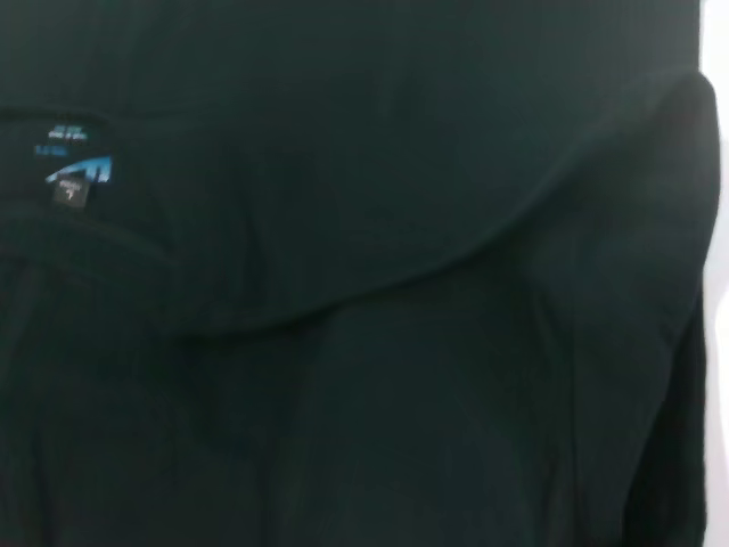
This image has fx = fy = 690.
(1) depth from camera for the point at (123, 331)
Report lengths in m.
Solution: Depth: 0.283 metres.
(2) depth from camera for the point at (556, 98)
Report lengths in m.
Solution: Depth: 0.281 metres.
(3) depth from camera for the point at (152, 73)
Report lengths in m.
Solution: Depth: 0.349 metres.
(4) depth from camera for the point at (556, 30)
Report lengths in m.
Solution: Depth: 0.295 metres.
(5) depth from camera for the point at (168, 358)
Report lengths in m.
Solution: Depth: 0.273 metres.
